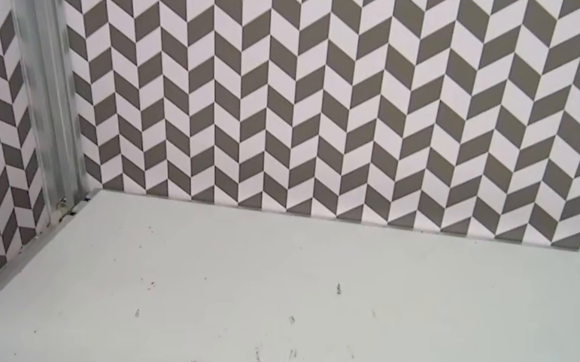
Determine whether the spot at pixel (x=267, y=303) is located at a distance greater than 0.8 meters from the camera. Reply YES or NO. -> NO
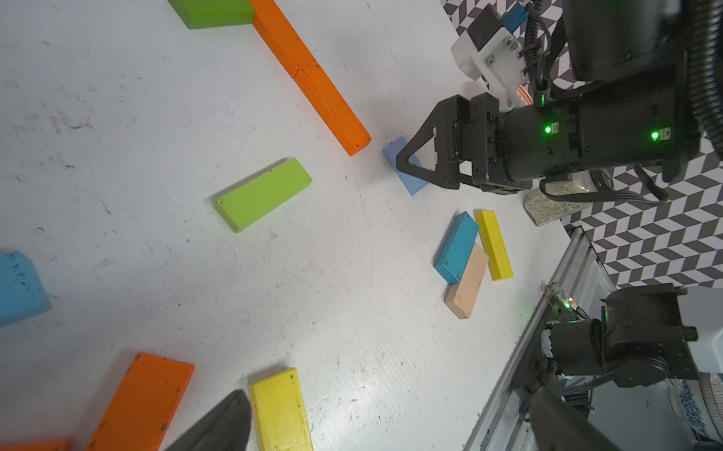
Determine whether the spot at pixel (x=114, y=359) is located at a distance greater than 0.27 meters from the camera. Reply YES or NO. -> NO
